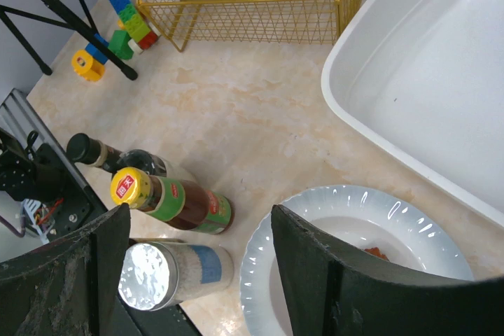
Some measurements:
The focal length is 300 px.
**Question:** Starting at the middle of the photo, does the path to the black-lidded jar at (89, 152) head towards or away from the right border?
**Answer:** away from

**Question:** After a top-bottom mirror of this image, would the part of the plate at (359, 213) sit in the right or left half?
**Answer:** right

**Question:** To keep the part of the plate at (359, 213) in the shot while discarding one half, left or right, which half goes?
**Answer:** left

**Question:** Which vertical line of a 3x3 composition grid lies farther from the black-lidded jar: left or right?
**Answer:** right

